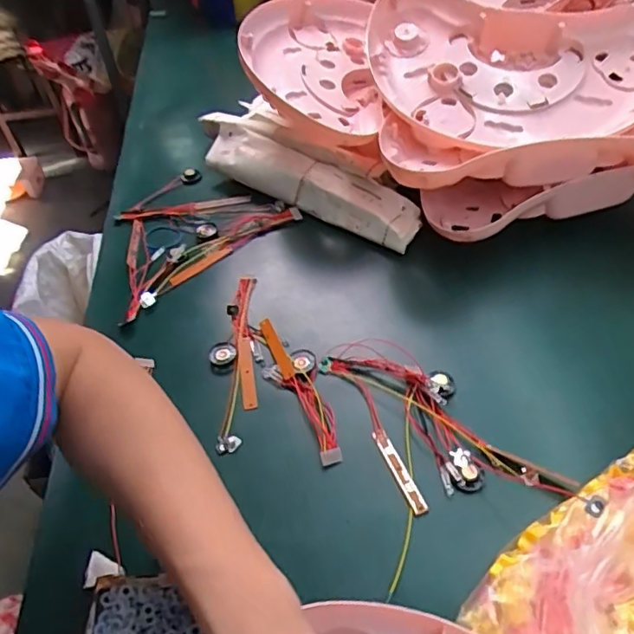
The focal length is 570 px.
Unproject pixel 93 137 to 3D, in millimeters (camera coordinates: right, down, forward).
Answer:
(-762, -614, 1941)

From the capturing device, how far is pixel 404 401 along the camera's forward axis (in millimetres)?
511

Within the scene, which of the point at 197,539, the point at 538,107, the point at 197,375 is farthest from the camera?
the point at 538,107

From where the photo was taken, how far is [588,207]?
60.9cm

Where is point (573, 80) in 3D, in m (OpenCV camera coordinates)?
(0.291, -0.268, 0.644)

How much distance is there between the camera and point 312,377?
1.786 ft

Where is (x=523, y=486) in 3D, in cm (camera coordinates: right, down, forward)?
(16.4, 13.4, 45.0)

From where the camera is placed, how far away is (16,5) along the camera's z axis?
1570 millimetres

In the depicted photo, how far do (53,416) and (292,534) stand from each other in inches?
8.19

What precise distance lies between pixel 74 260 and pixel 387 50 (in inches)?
20.33

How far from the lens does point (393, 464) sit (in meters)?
0.477

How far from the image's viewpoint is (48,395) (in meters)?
0.334

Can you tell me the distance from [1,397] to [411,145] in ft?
1.666

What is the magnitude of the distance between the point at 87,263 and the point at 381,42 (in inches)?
19.62

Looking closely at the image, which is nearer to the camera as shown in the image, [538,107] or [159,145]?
[538,107]

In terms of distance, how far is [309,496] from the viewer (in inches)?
18.43

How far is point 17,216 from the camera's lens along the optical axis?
6.697ft

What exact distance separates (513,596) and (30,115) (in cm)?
234.4

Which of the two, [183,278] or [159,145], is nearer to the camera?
[183,278]

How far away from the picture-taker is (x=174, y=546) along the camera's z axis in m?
0.298

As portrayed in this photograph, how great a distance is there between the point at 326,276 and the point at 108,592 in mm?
372

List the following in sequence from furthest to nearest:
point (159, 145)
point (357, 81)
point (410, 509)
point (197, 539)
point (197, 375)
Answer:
point (159, 145)
point (357, 81)
point (197, 375)
point (410, 509)
point (197, 539)

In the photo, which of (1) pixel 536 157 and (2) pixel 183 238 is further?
(2) pixel 183 238
